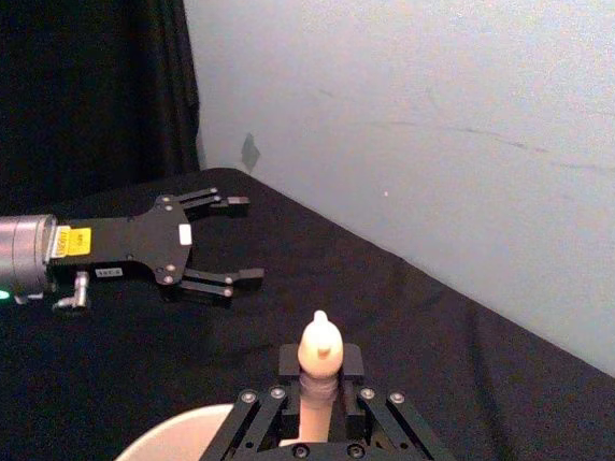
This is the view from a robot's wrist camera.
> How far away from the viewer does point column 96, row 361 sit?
38.4 cm.
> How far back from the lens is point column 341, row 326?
43.0 cm.
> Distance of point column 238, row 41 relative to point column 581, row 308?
62.0 cm.
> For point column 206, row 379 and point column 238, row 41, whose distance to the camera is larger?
Point column 238, row 41.
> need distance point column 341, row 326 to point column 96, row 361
23.3 cm.
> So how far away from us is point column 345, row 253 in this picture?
55.1 cm.
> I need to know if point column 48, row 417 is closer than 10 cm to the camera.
No.
